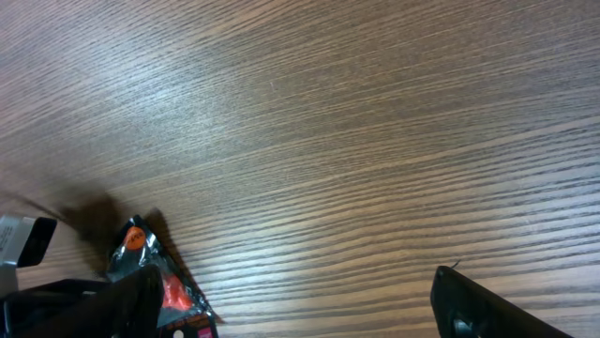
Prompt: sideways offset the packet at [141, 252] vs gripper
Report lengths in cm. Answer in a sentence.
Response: To line the gripper up with the packet at [141, 252], it needs to move 14.4 cm to the left.

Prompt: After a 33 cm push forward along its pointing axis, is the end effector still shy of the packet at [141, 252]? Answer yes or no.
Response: no

